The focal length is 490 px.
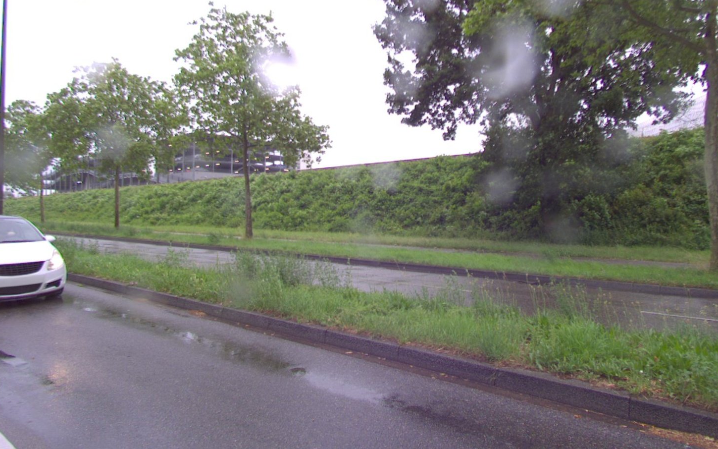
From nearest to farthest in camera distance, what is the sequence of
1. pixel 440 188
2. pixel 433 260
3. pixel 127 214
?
pixel 433 260 → pixel 440 188 → pixel 127 214

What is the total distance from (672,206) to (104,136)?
103 ft

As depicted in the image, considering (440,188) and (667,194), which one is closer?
(667,194)

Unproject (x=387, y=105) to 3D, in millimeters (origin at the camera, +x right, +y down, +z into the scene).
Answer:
(1427, -5674, 24021)

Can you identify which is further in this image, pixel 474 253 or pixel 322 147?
pixel 322 147

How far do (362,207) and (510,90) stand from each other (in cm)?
1834

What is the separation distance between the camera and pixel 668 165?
24930 mm

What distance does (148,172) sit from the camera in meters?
35.1

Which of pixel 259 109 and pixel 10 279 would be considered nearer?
pixel 10 279

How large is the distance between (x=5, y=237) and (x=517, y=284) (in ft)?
35.9

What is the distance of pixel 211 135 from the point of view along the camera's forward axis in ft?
85.6

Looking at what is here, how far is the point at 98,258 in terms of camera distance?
11.8 m

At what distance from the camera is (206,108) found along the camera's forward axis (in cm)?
2295

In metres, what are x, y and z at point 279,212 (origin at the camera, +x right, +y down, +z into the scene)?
(-6.60, -0.95, 40.96)

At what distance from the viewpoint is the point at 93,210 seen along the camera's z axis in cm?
7410

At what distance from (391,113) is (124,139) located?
16458 millimetres

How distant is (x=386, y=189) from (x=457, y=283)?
24.6m

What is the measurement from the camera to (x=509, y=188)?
80.9 feet

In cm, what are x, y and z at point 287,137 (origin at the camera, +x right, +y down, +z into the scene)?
(-325, -390, 2265)

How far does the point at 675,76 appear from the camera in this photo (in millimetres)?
15872

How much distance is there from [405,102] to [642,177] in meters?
11.5

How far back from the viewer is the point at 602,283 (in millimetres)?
10979

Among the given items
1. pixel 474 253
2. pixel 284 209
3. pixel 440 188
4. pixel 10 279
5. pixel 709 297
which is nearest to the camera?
pixel 10 279
